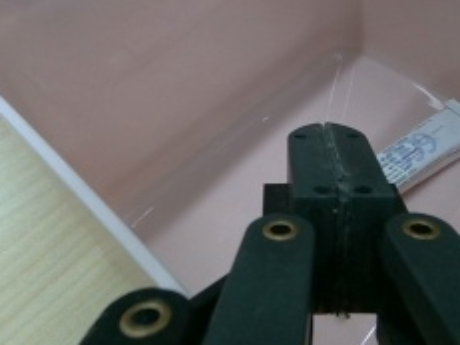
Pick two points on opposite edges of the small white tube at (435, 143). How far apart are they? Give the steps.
Real size ≈ 2.8 cm
Opposite edges: (420, 124), (449, 162)
Size in pixels = √((449 − 420)² + (162 − 124)²) = 48 px
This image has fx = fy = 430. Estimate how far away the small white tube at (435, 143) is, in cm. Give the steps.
Distance from the camera = focal length × real size / size in pixels = 430 × 2.8 / 48 = 25.1 cm
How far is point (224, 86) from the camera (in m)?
0.247
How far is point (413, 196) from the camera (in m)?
0.235
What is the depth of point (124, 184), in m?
0.221
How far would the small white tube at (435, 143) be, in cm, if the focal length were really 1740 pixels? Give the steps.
Distance from the camera = focal length × real size / size in pixels = 1740 × 2.8 / 48 = 101.5 cm
